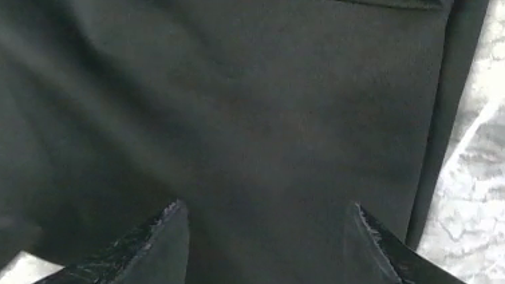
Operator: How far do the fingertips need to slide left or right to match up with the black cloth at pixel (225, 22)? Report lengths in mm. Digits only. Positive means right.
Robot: -17
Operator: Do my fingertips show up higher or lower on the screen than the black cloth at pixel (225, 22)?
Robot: lower
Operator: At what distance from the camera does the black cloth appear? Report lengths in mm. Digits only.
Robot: 200
